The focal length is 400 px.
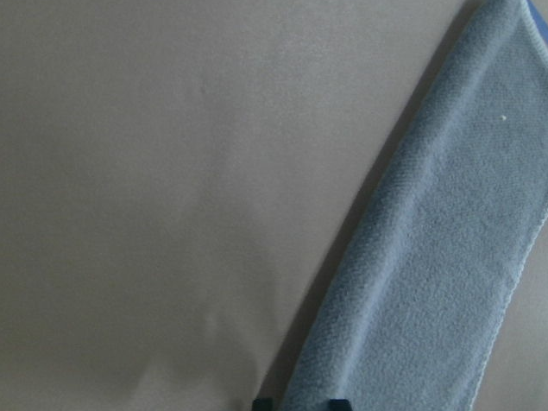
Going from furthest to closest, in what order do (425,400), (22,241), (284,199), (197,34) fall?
1. (425,400)
2. (284,199)
3. (197,34)
4. (22,241)

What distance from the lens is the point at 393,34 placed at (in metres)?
0.190

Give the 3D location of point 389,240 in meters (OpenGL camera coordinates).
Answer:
(0.053, -0.016, -0.184)

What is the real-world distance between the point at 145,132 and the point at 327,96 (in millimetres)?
79

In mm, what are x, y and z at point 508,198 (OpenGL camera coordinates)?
(137, 4, -234)

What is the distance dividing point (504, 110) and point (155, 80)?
19.5cm

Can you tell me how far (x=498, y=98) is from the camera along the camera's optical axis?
0.225 m

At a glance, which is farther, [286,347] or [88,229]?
[286,347]

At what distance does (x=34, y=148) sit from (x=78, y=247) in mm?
34

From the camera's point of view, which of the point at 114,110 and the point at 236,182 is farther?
the point at 236,182

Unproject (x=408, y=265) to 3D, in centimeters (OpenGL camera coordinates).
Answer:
(6.5, -2.9, -19.3)

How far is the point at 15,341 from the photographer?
0.403 feet

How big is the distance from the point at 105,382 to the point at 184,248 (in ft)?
0.170

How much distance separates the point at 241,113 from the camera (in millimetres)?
155

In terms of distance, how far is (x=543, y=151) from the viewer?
25.3 centimetres

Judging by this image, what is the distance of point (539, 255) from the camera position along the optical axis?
258 millimetres

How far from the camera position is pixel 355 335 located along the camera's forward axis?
0.570 ft

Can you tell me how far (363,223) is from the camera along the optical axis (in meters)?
0.184

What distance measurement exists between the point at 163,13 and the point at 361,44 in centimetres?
8.8

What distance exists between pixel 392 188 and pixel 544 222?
144mm

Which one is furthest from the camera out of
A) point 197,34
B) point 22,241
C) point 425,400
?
point 425,400

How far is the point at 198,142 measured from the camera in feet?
0.484
